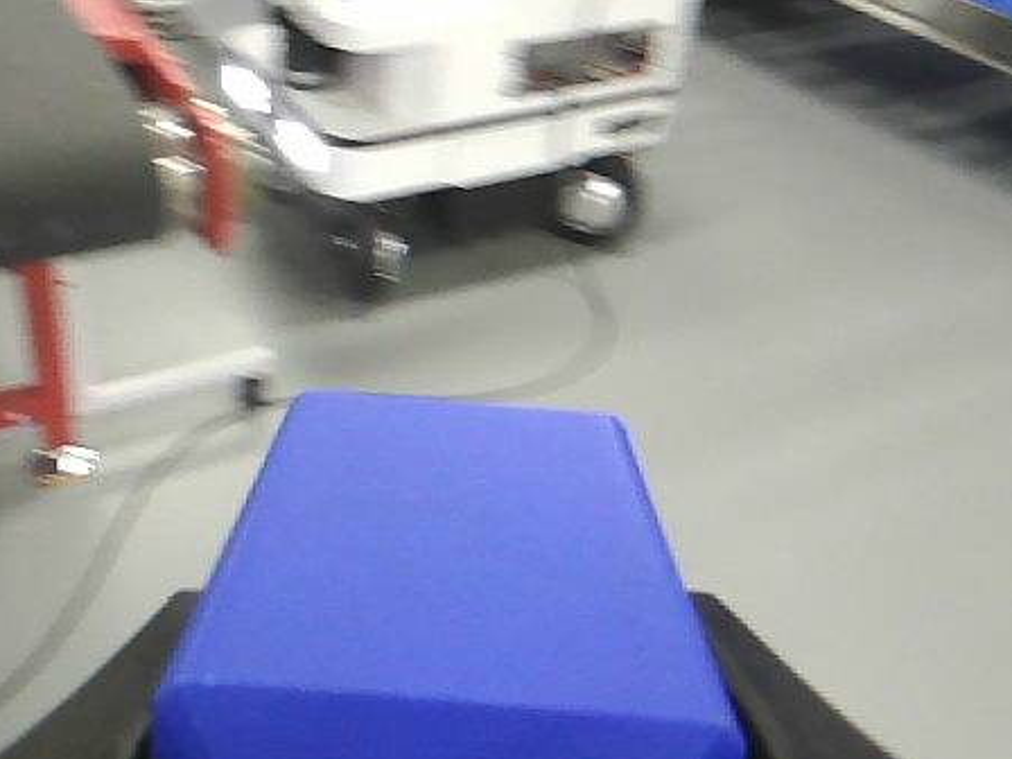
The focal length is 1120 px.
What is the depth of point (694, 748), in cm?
9.0
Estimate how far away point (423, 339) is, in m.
1.957
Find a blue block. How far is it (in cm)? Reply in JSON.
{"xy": [446, 723], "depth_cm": 8.8}
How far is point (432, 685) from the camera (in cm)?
8.9
